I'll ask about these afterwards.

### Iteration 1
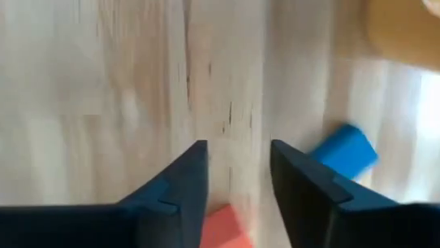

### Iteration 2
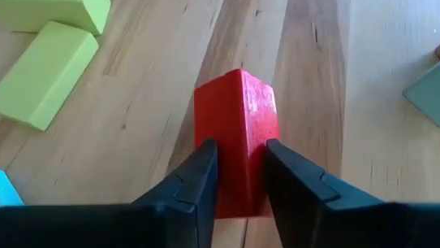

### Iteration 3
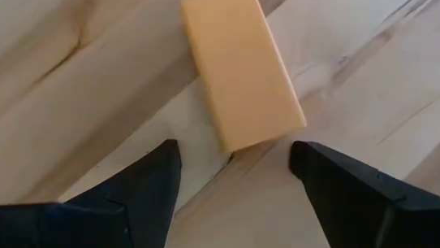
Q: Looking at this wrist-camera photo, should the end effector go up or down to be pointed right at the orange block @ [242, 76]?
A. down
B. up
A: B.
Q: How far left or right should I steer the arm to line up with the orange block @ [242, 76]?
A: 0.3cm left
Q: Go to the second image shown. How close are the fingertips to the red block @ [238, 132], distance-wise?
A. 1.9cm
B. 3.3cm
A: A.
